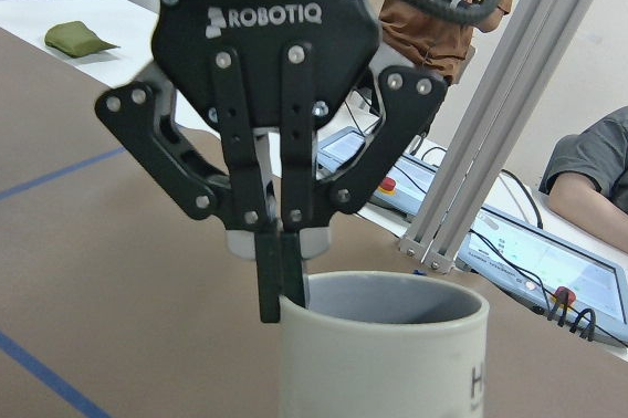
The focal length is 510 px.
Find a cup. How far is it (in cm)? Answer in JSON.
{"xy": [384, 345], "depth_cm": 16.5}
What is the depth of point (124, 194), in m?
0.586
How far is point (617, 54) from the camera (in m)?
2.138
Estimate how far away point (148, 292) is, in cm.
46.9
